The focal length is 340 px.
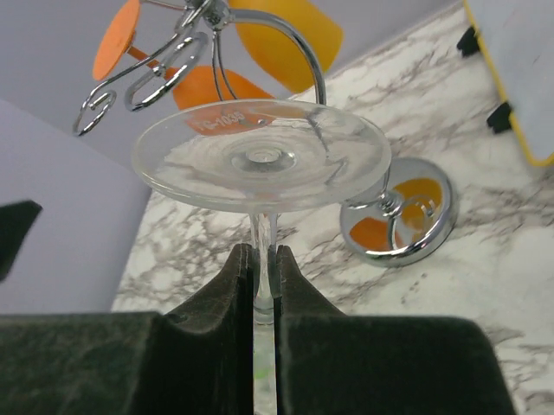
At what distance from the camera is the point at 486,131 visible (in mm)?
402

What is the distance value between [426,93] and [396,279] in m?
0.281

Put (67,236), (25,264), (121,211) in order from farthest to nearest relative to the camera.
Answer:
(121,211)
(67,236)
(25,264)

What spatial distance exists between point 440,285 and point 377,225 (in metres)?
0.099

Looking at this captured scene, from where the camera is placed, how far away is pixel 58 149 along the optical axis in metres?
0.870

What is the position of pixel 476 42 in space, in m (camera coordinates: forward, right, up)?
(0.452, 0.265, 0.226)

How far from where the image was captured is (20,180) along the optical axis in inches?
30.83

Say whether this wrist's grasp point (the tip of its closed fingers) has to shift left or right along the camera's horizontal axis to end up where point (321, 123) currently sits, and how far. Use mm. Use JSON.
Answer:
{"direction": "right", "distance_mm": 18}

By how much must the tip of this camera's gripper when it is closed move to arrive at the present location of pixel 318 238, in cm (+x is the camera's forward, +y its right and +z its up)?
(34.6, 6.3, -2.2)

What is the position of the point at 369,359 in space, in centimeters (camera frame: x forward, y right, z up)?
(3.1, 0.8, -1.4)

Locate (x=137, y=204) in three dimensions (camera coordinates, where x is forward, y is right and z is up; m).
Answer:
(1.005, -0.423, 0.016)

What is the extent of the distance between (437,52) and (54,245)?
891 millimetres

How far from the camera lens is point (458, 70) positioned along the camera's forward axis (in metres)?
0.473

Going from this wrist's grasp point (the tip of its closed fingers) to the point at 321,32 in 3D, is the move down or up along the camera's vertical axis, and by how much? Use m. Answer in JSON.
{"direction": "up", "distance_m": 0.195}

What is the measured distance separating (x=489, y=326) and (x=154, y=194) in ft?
2.854

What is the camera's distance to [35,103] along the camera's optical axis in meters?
0.807

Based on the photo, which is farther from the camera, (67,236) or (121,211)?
(121,211)

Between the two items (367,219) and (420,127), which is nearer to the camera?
(367,219)

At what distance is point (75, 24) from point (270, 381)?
2.286 ft

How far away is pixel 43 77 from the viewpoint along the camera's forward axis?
0.736 metres

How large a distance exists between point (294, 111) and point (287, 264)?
0.166 ft

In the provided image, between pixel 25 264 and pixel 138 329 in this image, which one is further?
pixel 25 264

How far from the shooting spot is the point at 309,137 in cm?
9.8

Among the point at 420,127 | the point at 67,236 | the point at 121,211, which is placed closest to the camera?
the point at 420,127

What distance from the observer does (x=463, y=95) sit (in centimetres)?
44.8

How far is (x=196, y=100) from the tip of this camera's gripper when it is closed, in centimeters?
23.9

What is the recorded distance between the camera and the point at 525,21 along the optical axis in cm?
35.0
